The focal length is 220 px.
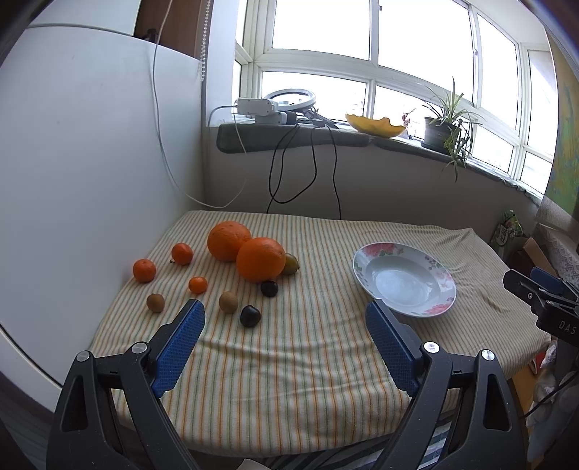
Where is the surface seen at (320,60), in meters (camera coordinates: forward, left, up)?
(0.992, -0.182, 1.012)

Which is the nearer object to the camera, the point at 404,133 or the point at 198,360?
the point at 198,360

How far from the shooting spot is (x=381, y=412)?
156mm

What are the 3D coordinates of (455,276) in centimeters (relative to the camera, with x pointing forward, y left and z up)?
(34.5, -32.7, -7.9)

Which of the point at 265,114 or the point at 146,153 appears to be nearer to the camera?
the point at 146,153

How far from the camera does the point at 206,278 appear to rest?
0.320 m

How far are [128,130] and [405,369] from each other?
16.09 inches

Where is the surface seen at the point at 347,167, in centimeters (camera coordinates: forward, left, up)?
(58.8, -16.2, 18.8)

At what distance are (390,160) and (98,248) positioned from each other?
699mm

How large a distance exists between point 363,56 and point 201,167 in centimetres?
119.5

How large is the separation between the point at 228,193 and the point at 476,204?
35.48 inches

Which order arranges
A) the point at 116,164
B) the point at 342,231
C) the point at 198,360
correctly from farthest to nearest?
the point at 342,231 > the point at 116,164 > the point at 198,360

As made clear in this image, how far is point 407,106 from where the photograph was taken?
111.9 cm

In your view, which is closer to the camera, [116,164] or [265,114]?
[116,164]

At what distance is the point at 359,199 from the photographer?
2.091ft

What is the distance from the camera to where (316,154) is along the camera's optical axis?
56.9cm

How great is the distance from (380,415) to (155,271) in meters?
0.360

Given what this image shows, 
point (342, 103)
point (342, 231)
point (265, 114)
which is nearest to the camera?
point (342, 231)

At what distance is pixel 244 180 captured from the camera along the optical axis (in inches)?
23.81

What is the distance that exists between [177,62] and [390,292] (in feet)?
1.974

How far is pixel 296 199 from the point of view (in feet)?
2.064

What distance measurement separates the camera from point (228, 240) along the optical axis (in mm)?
331

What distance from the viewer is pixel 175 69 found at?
12.90 inches
